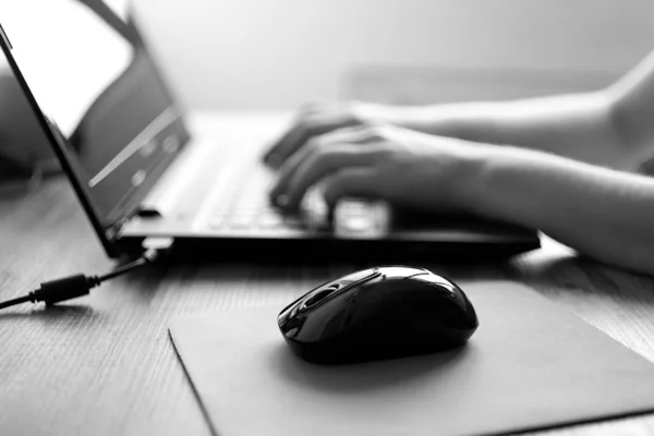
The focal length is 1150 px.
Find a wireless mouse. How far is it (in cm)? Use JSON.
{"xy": [377, 316], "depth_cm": 56.1}
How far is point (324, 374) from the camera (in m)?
0.560
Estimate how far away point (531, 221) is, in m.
0.712
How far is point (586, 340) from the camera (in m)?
0.591
